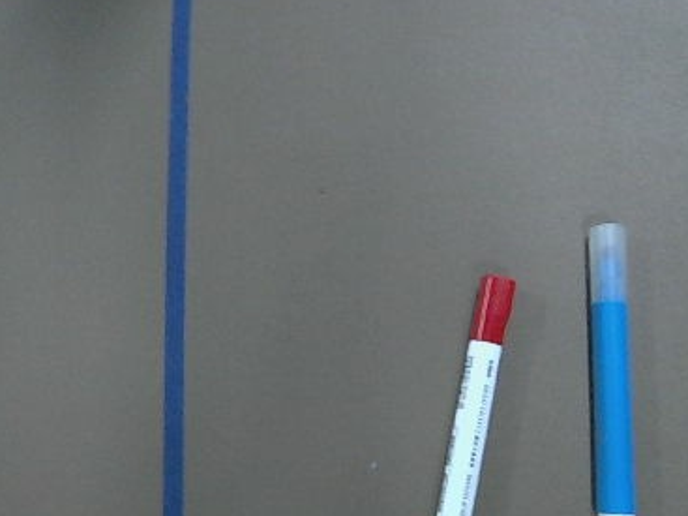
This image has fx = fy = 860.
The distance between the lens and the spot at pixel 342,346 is 41 cm.
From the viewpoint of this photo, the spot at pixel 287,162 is 43 cm away.
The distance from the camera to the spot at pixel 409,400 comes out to 40 cm.
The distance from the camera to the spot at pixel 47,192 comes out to 45 cm.
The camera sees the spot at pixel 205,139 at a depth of 44 cm.
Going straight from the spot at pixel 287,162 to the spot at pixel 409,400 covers 13 cm.
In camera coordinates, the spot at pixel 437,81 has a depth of 43 cm.
